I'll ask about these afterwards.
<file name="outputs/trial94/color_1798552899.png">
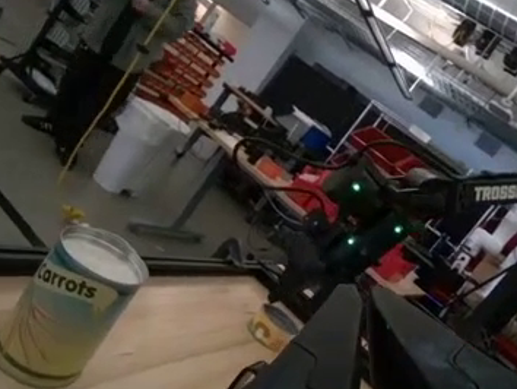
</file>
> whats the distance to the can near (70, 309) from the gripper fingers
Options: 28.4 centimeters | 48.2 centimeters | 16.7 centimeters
28.4 centimeters
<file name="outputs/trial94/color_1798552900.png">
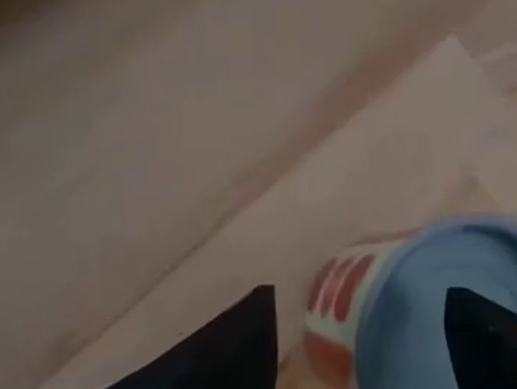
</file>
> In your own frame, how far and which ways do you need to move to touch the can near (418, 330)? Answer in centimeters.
1.3 centimeters right / 0.8 centimeters down / 0.4 centimeters forward
